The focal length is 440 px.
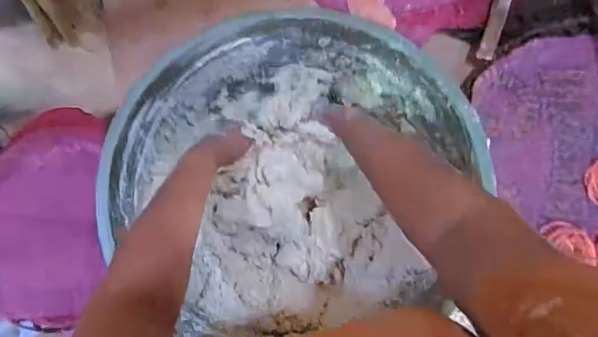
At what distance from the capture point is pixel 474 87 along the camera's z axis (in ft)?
2.258

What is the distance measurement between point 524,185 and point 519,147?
0.176 ft

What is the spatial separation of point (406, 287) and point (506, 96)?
324 millimetres

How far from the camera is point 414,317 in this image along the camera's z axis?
1.092ft

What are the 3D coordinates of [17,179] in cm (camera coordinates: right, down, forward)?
(-66.3, 2.4, 94.3)

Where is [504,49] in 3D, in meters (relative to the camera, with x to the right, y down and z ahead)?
(0.288, -0.169, 0.697)

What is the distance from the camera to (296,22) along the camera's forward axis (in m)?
0.538

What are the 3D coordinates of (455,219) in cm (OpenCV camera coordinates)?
(12.8, 4.4, 39.7)

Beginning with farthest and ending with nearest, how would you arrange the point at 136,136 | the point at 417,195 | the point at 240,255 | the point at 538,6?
the point at 538,6, the point at 240,255, the point at 136,136, the point at 417,195

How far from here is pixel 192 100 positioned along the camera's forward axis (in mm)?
582

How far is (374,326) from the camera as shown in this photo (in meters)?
0.337

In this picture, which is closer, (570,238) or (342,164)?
(342,164)

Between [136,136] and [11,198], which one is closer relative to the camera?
[136,136]

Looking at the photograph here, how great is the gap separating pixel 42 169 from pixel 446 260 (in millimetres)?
933

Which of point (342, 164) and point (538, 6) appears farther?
point (538, 6)

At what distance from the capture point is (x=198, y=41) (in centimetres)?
50.7

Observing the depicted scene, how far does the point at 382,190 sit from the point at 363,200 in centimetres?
11.1

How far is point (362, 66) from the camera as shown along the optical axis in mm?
583

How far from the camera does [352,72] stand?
0.599 m

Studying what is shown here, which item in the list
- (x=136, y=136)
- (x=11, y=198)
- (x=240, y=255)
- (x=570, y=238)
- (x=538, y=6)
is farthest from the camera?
(x=11, y=198)

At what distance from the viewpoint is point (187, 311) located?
501mm

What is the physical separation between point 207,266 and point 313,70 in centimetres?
29.7

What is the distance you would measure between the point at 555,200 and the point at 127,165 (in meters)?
0.588
